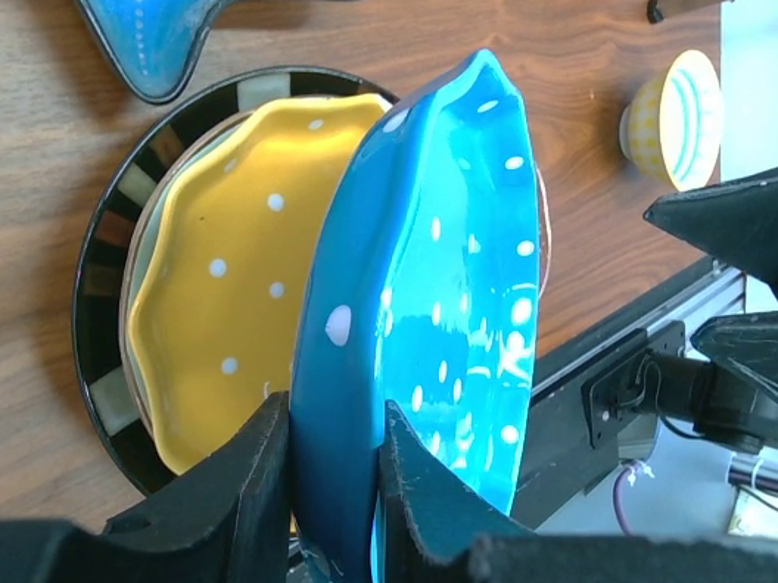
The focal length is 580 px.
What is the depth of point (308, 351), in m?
0.121
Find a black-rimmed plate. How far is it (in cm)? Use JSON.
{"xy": [109, 246], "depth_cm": 21.6}
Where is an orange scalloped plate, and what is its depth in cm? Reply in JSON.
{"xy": [235, 276], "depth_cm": 23.3}
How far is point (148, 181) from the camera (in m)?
0.222
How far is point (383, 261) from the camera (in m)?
0.117
